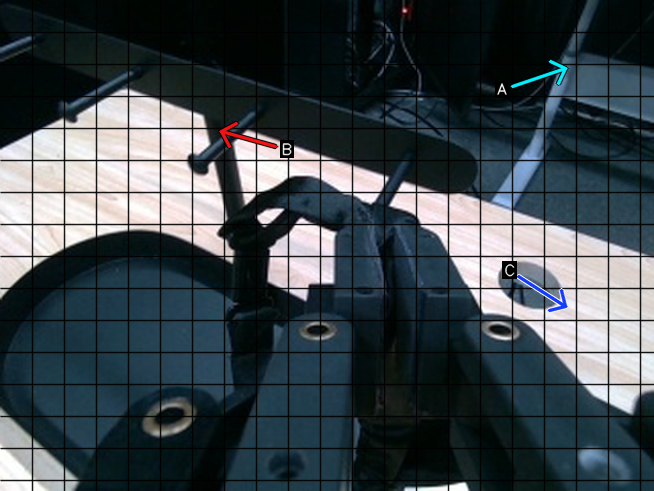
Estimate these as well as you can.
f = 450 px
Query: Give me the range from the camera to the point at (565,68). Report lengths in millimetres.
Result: approx. 1324 mm
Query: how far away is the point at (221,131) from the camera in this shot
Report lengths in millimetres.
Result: approx. 214 mm
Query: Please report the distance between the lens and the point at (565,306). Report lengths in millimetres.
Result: approx. 337 mm
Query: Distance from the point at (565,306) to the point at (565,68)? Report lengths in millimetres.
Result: approx. 1273 mm
